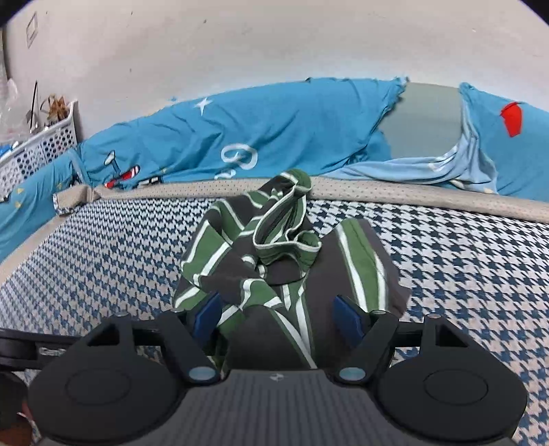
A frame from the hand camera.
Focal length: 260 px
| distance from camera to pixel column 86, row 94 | 561 millimetres |
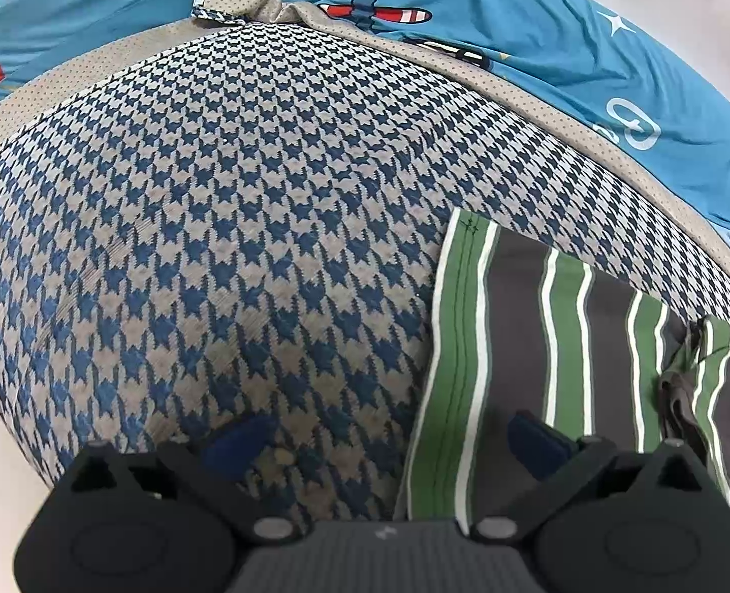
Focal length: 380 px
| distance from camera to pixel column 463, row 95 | 358 millimetres |
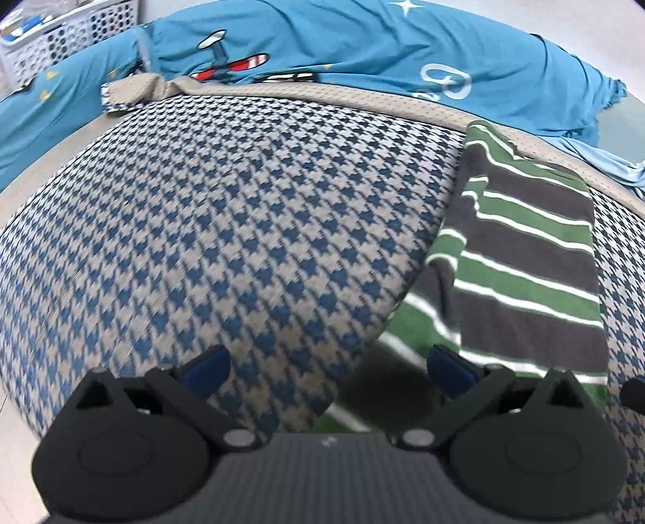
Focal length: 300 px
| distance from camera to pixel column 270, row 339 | 182 millimetres |
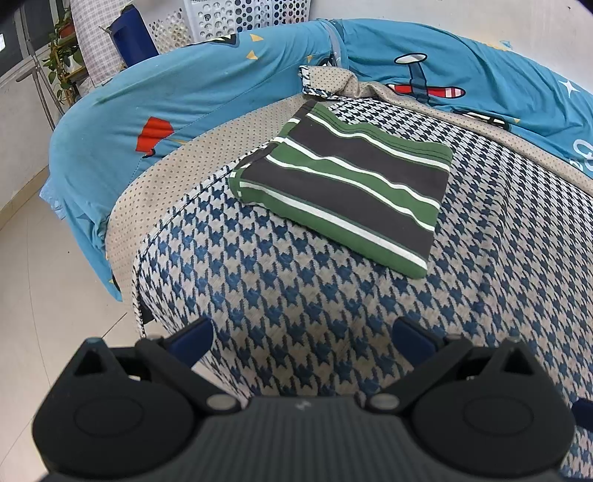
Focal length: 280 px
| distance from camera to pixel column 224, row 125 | 361 millimetres |
